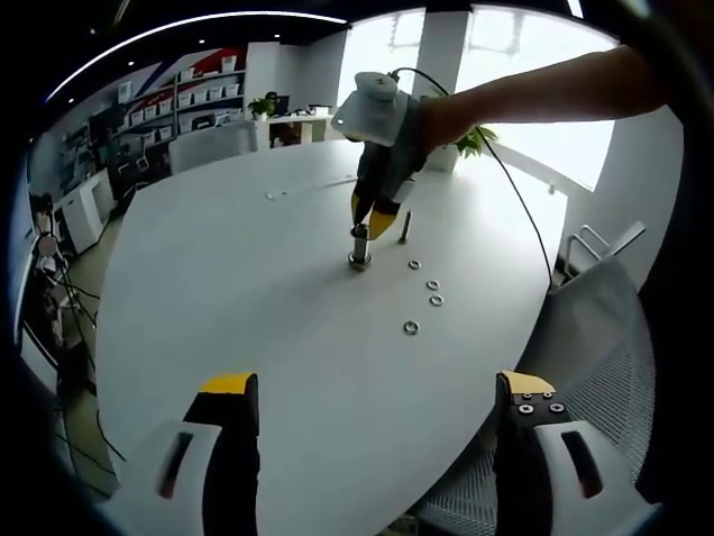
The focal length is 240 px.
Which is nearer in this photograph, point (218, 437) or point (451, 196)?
point (218, 437)

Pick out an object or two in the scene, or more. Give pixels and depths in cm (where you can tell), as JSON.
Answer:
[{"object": "mesh chair", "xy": [593, 336]}, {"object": "large bolt", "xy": [359, 246], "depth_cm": 33.2}]

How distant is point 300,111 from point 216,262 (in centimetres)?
408.9

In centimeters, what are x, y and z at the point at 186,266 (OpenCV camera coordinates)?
(-28.7, -0.4, 32.6)

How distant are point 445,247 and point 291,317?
0.986 ft

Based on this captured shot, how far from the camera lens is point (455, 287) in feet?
1.107

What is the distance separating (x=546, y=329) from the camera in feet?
0.927

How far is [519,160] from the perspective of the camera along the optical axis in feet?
6.383

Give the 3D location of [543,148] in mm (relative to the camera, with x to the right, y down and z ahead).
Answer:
(1959, -1298, 1705)

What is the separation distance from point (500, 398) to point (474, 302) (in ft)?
0.835

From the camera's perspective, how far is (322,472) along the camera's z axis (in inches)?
5.65

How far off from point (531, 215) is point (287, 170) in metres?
0.860

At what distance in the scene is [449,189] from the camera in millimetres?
710

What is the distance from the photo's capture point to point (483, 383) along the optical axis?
215 millimetres

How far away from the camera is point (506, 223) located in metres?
0.564

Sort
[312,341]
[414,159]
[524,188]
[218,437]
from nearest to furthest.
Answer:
1. [218,437]
2. [414,159]
3. [312,341]
4. [524,188]

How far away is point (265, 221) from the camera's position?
44.5 cm

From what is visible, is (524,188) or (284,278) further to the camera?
(524,188)
